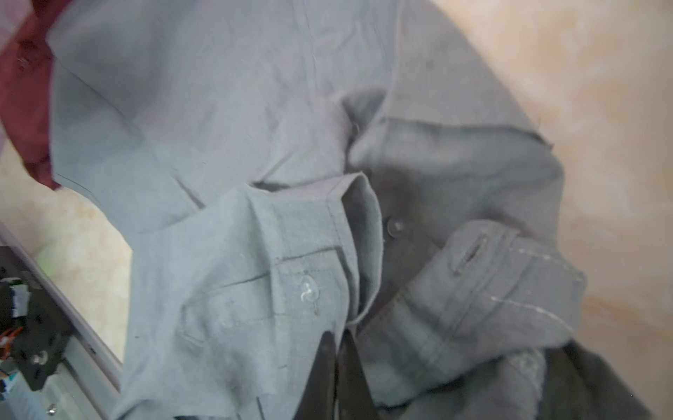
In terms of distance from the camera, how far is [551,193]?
12.5 cm

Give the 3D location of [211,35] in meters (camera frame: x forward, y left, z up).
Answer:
(0.239, 0.125, 0.168)

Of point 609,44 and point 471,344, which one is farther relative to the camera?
point 609,44

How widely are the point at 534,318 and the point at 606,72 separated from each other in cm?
14.0

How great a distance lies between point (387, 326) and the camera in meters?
0.108

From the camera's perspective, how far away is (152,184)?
23.7cm

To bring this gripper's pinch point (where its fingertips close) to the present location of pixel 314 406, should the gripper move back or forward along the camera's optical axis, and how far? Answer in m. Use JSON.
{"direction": "back", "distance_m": 0.035}

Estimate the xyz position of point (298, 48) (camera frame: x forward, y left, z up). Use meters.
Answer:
(0.199, 0.030, 0.129)

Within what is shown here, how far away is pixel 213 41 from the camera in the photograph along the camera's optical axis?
237mm

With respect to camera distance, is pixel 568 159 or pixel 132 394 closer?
pixel 568 159

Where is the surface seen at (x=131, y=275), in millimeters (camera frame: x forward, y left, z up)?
(220, 190, -57)

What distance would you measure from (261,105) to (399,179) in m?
0.136

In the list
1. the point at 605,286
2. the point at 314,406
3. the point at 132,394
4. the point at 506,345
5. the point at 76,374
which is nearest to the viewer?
the point at 314,406

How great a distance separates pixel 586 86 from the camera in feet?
0.427

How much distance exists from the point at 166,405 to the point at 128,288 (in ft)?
0.400

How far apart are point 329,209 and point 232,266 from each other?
0.271 feet

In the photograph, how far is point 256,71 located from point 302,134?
0.093 metres

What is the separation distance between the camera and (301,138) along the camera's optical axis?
0.168m

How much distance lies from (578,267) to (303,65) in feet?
0.715

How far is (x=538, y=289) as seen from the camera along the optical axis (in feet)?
0.274

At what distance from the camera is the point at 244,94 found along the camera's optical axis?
21.2cm

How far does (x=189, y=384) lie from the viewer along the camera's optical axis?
154 mm

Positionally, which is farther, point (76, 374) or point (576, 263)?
point (76, 374)

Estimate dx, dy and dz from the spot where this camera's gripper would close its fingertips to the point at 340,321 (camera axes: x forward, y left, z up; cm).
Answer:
(0.8, -0.3, 0.6)

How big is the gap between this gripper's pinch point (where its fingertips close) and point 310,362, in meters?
0.023

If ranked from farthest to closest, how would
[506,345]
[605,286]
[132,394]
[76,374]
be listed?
[76,374], [132,394], [605,286], [506,345]

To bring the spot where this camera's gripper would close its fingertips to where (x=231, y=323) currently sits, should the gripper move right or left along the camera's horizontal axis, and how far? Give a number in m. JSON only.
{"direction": "left", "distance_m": 0.065}
